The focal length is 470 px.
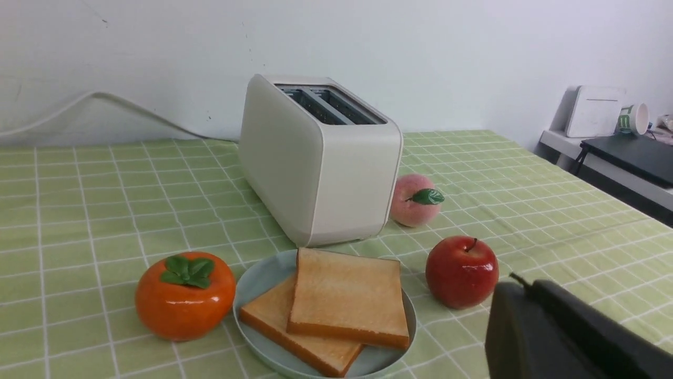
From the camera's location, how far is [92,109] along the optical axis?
722 mm

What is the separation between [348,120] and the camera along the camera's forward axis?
0.551 meters

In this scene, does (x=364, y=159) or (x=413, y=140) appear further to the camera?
(x=413, y=140)

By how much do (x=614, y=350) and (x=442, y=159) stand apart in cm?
90.1

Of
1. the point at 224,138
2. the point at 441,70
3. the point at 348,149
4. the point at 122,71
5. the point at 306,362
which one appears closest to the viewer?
the point at 306,362

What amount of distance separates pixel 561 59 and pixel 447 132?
1.229ft

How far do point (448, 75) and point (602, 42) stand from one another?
20.56 inches

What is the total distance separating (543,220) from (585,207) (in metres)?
0.146

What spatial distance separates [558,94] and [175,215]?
3.612 ft

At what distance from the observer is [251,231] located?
591mm

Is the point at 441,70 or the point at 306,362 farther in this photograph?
the point at 441,70

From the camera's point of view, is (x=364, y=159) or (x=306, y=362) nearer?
(x=306, y=362)

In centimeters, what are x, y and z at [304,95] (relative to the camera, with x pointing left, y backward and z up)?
(4.5, -61.6, 13.0)

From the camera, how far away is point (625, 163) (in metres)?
1.174

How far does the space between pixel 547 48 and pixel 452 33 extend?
1.058 feet

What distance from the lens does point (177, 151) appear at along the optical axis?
0.751m

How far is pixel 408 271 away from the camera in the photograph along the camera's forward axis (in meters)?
0.587

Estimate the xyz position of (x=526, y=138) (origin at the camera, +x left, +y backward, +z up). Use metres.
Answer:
(-0.517, -1.321, 0.159)

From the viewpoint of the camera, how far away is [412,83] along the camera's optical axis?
101.4 cm

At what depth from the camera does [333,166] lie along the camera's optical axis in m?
0.512

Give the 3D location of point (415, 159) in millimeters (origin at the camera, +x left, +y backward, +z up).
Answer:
(-152, -945, 72)

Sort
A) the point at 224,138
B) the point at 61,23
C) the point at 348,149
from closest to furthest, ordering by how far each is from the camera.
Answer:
the point at 348,149 < the point at 61,23 < the point at 224,138

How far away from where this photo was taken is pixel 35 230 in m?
0.510
